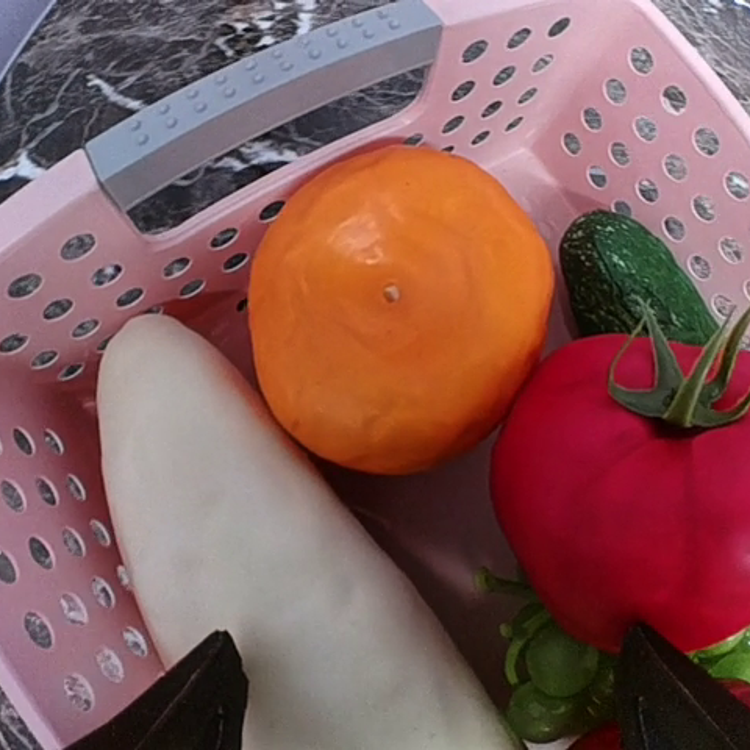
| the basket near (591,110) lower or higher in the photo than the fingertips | higher |
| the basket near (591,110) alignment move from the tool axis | 5.2cm to the right / 10.4cm up |
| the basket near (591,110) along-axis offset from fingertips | 11.2cm |
